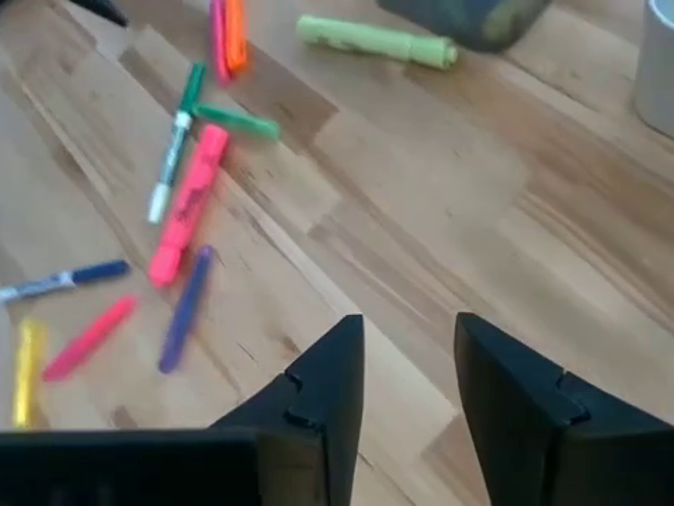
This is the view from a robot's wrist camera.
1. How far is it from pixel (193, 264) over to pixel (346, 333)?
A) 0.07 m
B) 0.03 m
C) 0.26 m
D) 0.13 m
C
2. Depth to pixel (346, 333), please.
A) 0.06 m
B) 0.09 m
B
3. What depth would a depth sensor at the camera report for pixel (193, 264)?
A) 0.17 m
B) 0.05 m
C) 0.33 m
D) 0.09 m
C
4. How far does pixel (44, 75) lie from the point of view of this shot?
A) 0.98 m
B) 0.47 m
B
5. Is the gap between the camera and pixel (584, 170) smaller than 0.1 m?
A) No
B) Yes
A
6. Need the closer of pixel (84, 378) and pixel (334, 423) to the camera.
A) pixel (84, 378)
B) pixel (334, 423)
B
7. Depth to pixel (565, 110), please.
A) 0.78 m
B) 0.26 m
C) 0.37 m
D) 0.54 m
B
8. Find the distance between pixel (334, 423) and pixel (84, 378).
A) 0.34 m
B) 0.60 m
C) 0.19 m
A
